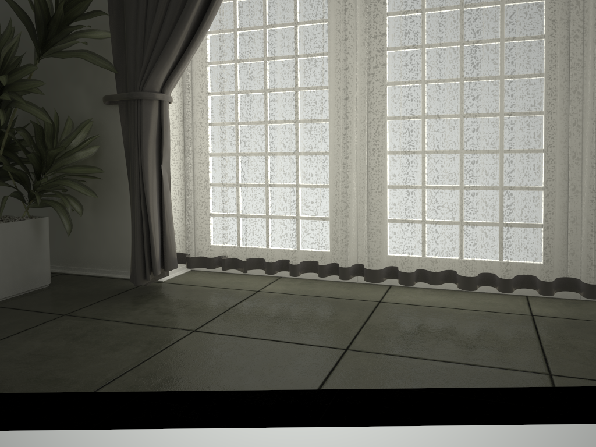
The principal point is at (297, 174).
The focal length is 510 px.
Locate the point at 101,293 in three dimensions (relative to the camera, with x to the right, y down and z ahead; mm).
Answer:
(-942, 567, 2465)

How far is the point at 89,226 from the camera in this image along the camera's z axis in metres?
2.86

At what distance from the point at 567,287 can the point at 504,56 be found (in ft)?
3.11

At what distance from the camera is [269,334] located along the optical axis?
1.87 meters

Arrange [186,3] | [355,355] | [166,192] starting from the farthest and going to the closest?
[166,192] → [186,3] → [355,355]

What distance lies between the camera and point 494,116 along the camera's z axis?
2.11m

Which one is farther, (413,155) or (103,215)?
(103,215)

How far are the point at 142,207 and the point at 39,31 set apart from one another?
0.95 m

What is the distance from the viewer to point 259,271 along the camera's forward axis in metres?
2.78

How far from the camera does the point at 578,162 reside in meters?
2.01

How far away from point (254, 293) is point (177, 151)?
82 cm

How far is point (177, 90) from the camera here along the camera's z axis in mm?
2605

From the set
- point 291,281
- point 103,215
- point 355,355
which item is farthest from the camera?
point 103,215

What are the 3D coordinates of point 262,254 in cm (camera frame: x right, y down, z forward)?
(-17, 38, 247)

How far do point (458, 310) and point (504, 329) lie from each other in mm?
252

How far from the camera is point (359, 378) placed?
1496mm

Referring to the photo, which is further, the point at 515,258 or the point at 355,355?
the point at 515,258

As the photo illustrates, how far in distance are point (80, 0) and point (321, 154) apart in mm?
1286

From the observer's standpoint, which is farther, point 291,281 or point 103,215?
point 103,215

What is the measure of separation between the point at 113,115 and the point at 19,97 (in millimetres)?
562

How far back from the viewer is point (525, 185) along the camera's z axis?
2.08 metres

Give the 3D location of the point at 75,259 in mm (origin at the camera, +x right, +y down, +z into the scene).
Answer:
(-1254, 480, 2902)

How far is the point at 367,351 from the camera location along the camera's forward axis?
1.70m
